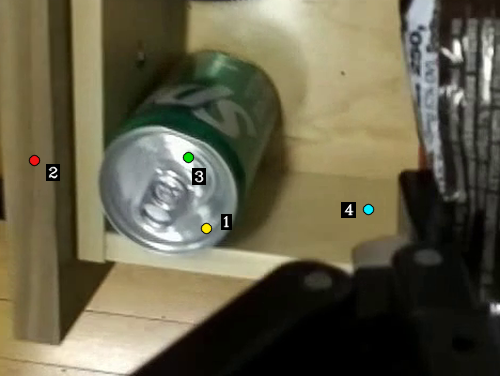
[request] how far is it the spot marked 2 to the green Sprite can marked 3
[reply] 5.9 cm
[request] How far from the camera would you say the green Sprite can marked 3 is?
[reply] 29.2 cm
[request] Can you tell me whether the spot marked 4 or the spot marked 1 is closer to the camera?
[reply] The spot marked 1
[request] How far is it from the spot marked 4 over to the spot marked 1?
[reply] 9.5 cm
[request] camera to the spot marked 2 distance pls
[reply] 30.1 cm
